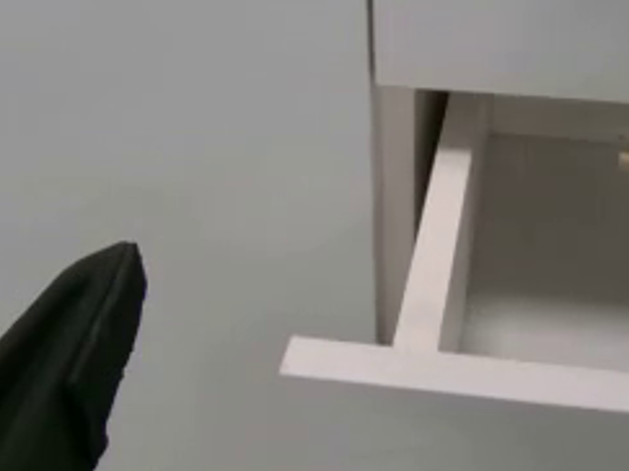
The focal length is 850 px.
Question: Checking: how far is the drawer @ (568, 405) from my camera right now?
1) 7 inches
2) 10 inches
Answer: 2)

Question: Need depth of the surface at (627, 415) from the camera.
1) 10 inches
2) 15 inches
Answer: 1)

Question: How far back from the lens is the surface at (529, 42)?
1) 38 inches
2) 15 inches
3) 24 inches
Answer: 2)

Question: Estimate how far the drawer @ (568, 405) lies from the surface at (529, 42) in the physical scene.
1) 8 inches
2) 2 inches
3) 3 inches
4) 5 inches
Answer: 1)

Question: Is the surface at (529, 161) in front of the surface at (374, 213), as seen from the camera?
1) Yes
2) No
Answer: 2)

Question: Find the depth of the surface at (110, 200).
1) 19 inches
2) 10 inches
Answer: 1)

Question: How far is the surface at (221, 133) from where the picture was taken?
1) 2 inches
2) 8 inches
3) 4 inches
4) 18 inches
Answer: 4)

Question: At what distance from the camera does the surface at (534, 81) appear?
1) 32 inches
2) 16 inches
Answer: 2)

